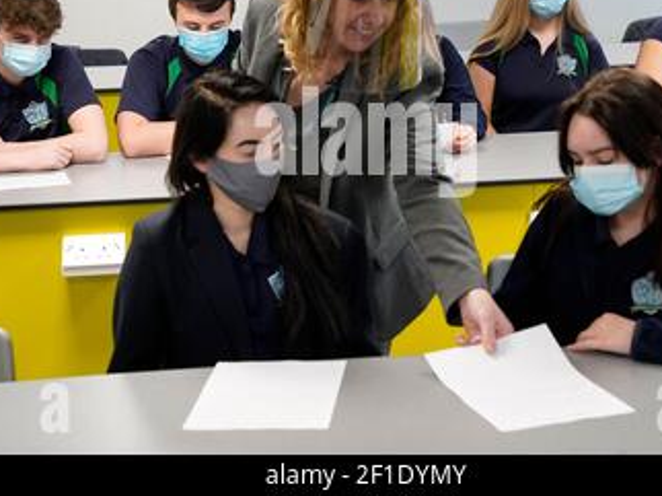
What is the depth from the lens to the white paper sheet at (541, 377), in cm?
156.8
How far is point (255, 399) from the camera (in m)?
1.56
